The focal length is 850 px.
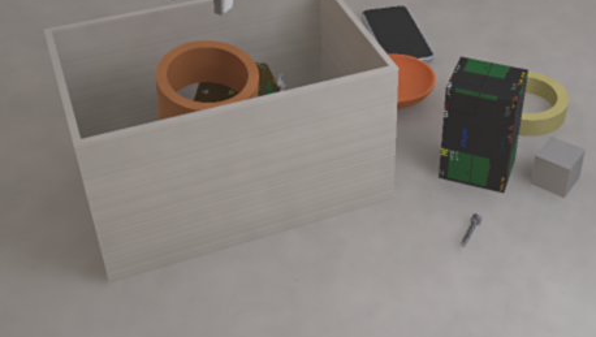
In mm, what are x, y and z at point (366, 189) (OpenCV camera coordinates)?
(71, 22, 890)

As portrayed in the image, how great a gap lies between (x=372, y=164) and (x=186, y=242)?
0.656 feet

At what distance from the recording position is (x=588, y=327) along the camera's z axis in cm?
77.1

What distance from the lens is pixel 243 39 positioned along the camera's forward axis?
0.96 m

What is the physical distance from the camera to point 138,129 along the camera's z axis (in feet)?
2.45

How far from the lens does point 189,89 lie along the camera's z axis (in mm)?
973

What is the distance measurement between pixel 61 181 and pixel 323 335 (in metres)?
0.36

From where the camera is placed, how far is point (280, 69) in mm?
999

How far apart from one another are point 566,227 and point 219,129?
1.230ft

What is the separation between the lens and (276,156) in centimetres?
81.9

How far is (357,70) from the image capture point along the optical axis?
89.9 centimetres

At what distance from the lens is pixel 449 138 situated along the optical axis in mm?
893

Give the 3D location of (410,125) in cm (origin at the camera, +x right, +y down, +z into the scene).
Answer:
(13.4, -5.1, 100.9)

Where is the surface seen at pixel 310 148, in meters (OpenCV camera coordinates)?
(0.012, -0.019, 0.828)

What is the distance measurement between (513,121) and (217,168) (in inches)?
11.77

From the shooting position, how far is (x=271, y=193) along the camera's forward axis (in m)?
0.85
